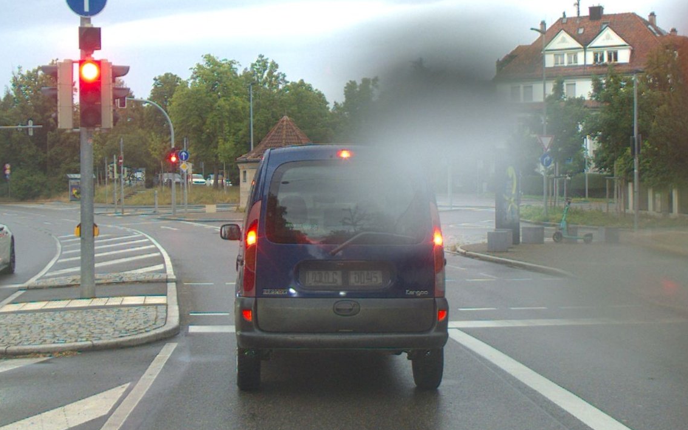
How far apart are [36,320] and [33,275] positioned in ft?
29.3

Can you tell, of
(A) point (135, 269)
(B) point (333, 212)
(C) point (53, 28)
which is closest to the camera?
(B) point (333, 212)

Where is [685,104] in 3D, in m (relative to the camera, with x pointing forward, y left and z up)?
(41.90, -14.61, 4.49)

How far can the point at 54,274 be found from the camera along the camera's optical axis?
1923 cm

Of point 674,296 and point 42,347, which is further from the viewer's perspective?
point 674,296

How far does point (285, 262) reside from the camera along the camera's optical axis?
278 inches

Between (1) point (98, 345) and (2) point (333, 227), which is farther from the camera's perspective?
(1) point (98, 345)

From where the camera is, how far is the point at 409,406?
7028mm

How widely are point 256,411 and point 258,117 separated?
7198 centimetres

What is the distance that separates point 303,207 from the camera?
720 centimetres

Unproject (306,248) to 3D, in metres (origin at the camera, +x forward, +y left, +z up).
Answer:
(7.07, 0.27, -0.23)

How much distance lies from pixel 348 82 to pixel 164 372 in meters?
71.4

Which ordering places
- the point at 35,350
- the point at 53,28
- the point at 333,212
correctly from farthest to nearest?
1. the point at 53,28
2. the point at 35,350
3. the point at 333,212

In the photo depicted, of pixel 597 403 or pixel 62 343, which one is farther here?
pixel 62 343

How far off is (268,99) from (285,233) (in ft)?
240

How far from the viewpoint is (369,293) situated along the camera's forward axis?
7110 millimetres

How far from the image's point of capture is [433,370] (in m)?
7.32

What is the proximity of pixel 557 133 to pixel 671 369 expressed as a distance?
118 feet

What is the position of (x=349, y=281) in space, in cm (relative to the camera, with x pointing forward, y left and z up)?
(719, -4, -46)

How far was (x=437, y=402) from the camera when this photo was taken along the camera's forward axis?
7.24 m

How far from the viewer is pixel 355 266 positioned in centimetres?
713

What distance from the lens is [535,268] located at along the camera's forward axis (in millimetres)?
19160

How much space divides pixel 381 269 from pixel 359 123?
72.0 m
